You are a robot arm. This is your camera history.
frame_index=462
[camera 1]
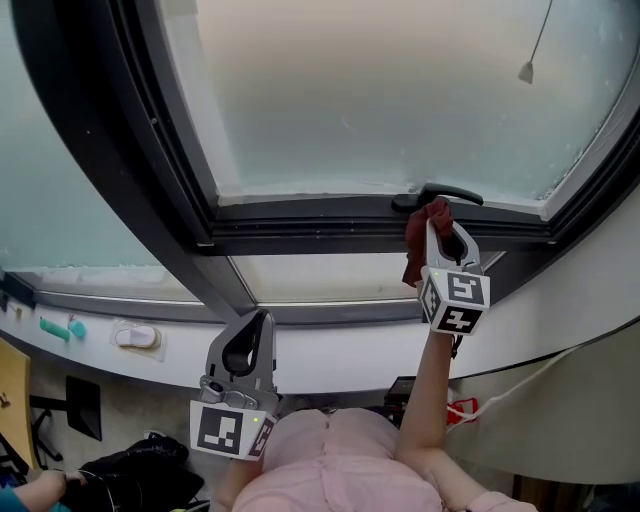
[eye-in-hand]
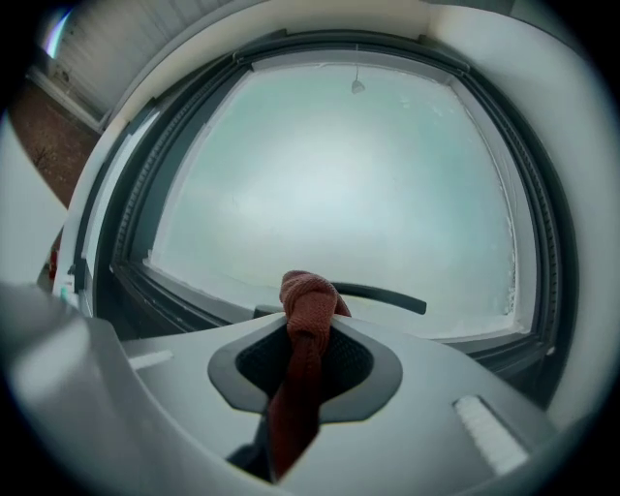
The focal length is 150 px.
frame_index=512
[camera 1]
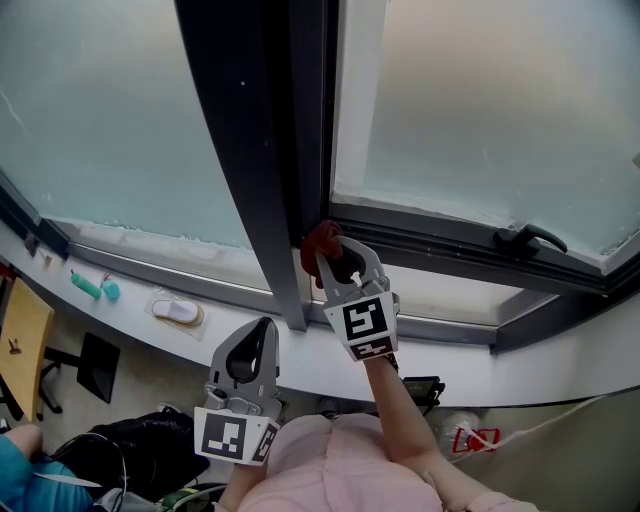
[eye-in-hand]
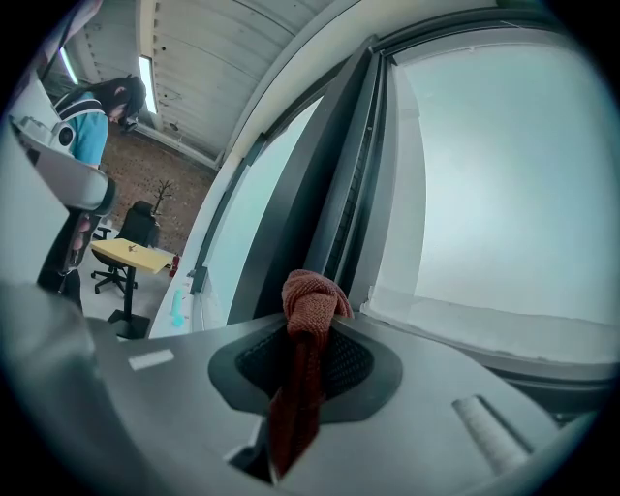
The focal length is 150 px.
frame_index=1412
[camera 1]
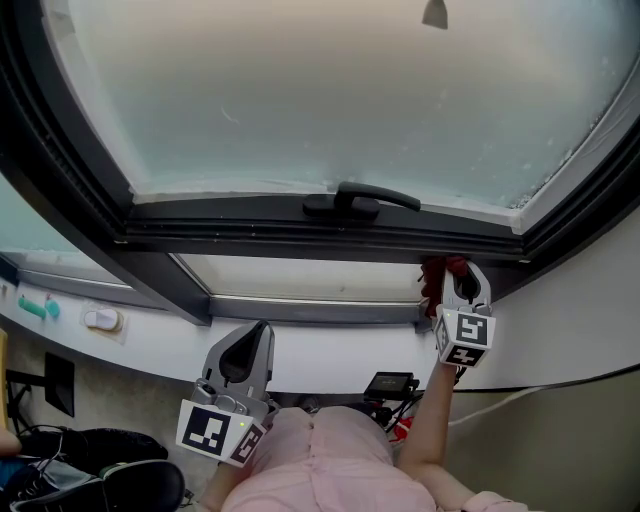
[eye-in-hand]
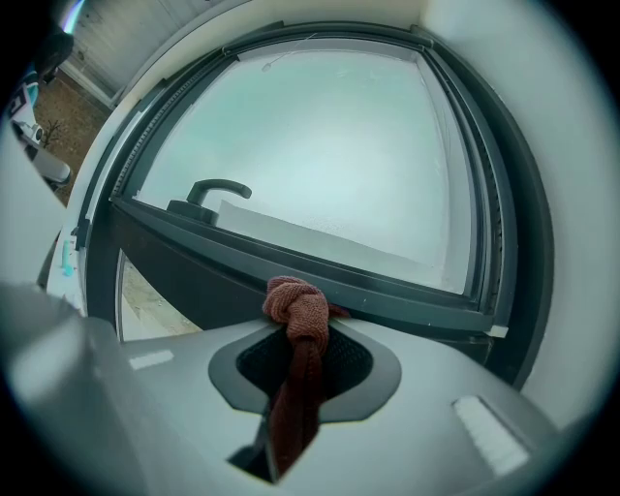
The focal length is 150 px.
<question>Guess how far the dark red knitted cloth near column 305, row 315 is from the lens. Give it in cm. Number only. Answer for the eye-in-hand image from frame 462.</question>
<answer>7.9</answer>
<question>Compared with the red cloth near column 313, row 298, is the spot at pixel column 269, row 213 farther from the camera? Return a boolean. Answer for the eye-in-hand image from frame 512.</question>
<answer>true</answer>
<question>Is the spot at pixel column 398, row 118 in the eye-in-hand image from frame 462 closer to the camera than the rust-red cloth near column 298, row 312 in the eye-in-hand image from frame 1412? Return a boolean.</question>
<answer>false</answer>
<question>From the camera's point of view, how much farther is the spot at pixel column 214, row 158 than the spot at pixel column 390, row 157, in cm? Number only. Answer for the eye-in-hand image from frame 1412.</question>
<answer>5.0</answer>
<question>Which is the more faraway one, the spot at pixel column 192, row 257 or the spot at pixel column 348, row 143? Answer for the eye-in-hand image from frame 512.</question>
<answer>spot at pixel column 192, row 257</answer>
